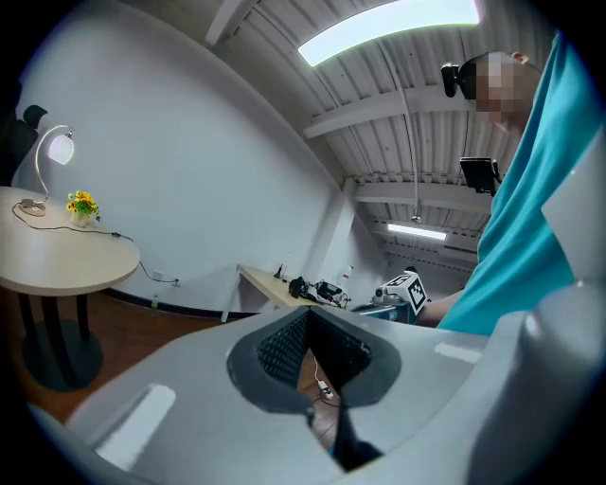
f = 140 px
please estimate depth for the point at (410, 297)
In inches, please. 10.7 in.
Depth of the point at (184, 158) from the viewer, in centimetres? 105.9 cm.
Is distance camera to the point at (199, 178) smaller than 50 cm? No.
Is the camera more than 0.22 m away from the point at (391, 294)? Yes.
